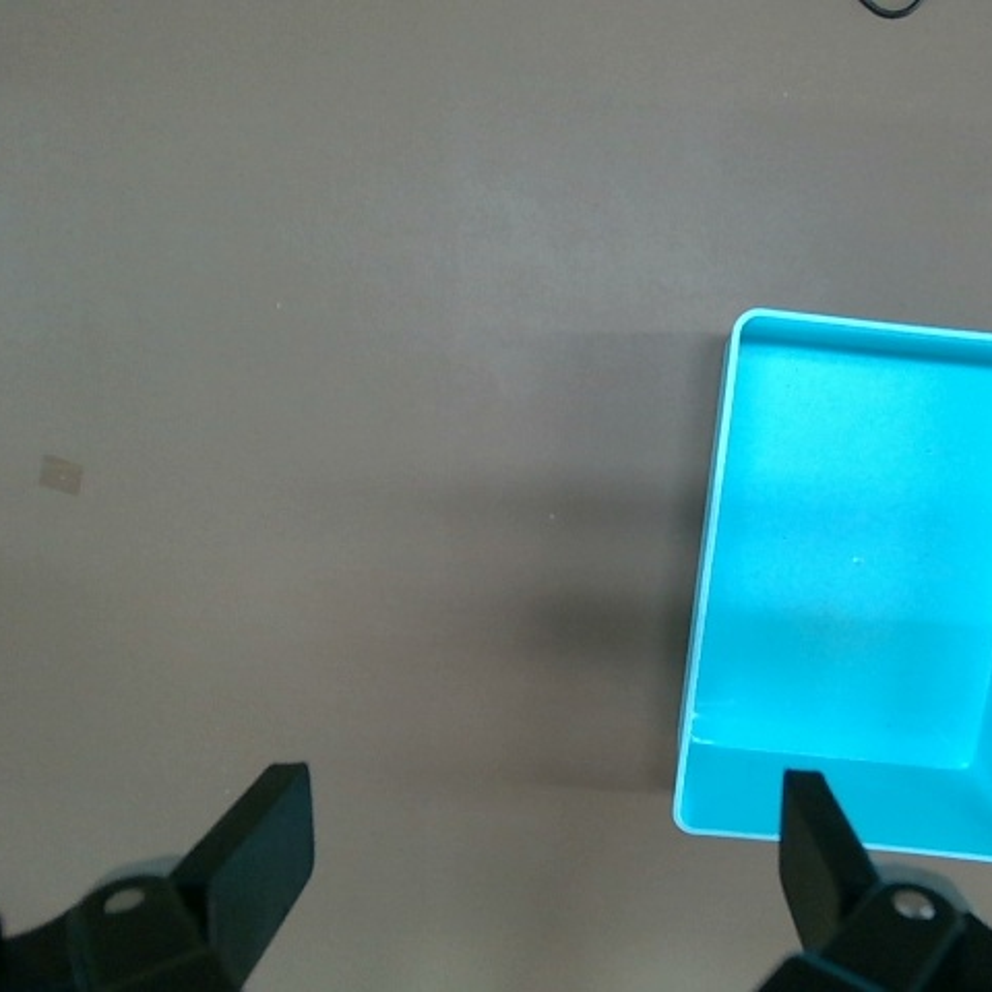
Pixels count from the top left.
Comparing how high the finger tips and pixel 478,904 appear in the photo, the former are higher.
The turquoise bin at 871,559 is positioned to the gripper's right.
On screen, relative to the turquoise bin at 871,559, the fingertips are lower.
